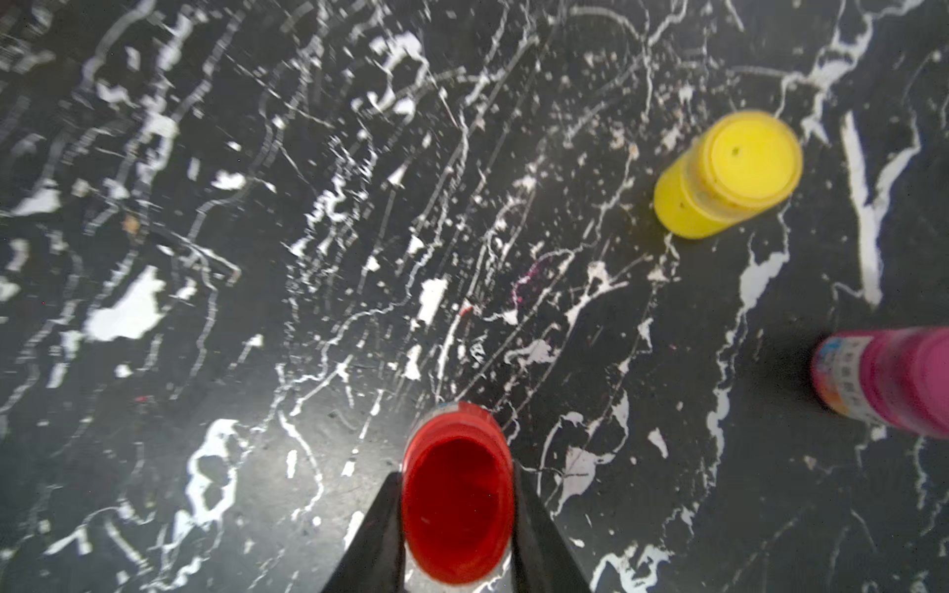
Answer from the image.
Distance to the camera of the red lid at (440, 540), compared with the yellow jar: closer.
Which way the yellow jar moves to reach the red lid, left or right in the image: left.
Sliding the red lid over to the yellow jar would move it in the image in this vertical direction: up.
